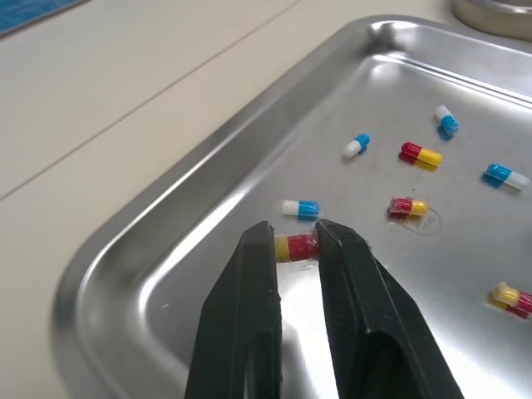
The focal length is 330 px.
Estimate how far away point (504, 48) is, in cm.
21.7
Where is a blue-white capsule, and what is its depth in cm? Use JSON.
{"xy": [447, 128], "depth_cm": 19.9}
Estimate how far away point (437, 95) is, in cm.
22.4
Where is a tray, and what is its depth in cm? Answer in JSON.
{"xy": [135, 286], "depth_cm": 14.4}
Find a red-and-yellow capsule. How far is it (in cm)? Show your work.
Position in the image: (420, 153)
Edges: (402, 146), (441, 161)
Size in pixels = sqrt((441 - 402)^2 + (161 - 146)^2) = 42 px
Physical size ≈ 2.2 cm
Distance from the camera = focal length * physical size / size in pixels = 330 * 2.2 / 42 = 17.3 cm
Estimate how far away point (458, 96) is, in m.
0.223
